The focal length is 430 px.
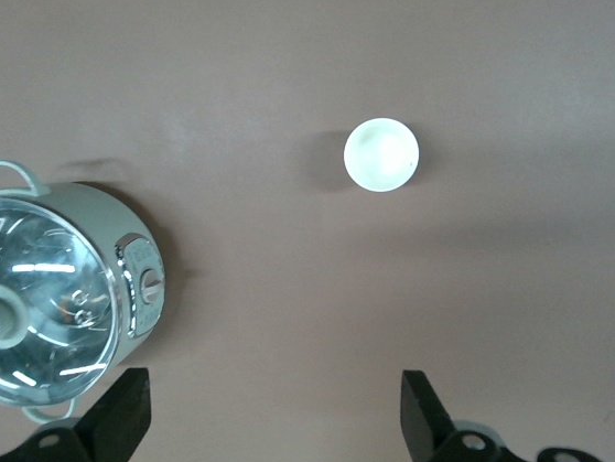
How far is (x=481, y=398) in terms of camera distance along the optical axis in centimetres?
58.0

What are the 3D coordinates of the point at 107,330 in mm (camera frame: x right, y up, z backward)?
(-241, -119, -508)

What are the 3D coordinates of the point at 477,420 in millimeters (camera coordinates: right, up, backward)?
(234, -261, -586)

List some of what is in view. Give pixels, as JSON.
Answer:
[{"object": "glass lid", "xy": [34, 305]}]

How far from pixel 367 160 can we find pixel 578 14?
0.293 meters

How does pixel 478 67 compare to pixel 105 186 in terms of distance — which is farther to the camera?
pixel 105 186

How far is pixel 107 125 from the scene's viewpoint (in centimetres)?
54.7

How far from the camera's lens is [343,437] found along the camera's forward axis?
60.6 cm

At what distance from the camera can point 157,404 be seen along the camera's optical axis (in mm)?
619

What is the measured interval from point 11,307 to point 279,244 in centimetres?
30.2

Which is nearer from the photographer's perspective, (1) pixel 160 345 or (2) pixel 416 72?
(2) pixel 416 72

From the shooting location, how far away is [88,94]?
54.1 cm

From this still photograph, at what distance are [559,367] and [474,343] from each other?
116 millimetres

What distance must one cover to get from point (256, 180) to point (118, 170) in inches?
7.24

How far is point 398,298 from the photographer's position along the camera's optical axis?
56.2 cm

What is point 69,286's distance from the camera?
1.693 ft

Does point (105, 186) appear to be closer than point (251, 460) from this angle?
Yes

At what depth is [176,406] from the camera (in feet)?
2.023
